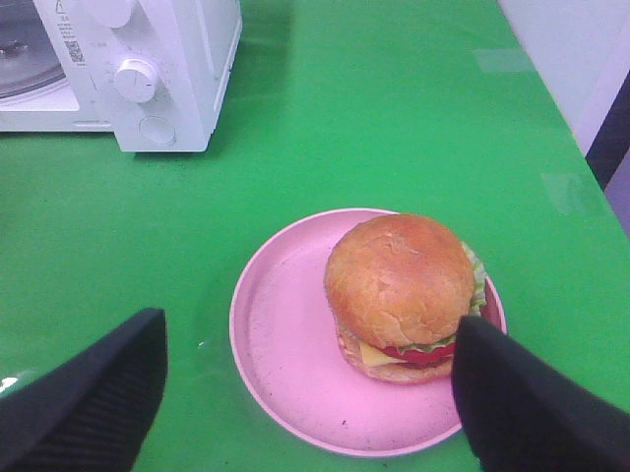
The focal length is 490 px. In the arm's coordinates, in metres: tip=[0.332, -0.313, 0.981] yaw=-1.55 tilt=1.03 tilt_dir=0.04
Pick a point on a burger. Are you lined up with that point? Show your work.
Burger: pixel (399, 285)
Going straight down, the gripper lands: below the picture
Error right in the picture ≈ 0.052 m
Error up in the picture ≈ 0.106 m
Picture right, in the arm's axes = (cos(yaw), sin(yaw)) = (cos(-1.55), sin(-1.55)) = (0.021, -1.000)
Picture up, in the arm's axes = (-sin(yaw), cos(yaw)) = (1.000, 0.021)
Move = error right × picture right + error up × picture up = 0.052 × (0.021, -1.000) + 0.106 × (1.000, 0.021) = (0.107, -0.050) m
Target = tip + move = (0.332, -0.313) + (0.107, -0.050) = (0.439, -0.363) m
Length of the move = √(0.107² + (-0.050)²) = 0.118 m
Lined up (within 0.02 m)? 0.118 ≥ 0.02, so no
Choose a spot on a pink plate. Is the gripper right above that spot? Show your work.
Pink plate: pixel (286, 344)
Going straight down, the gripper lands: below the picture
Error right in the picture ≈ -0.024 m
Error up in the picture ≈ 0.111 m
Picture right, in the arm's axes = (cos(yaw), sin(yaw)) = (cos(-1.55), sin(-1.55)) = (0.021, -1.000)
Picture up, in the arm's axes = (-sin(yaw), cos(yaw)) = (1.000, 0.021)
Move = error right × picture right + error up × picture up = -0.024 × (0.021, -1.000) + 0.111 × (1.000, 0.021) = (0.110, 0.026) m
Target = tip + move = (0.332, -0.313) + (0.110, 0.026) = (0.442, -0.287) m
Length of the move = √(0.110² + 0.026²) = 0.113 m
Lined up (within 0.02 m)? 0.113 ≥ 0.02, so no
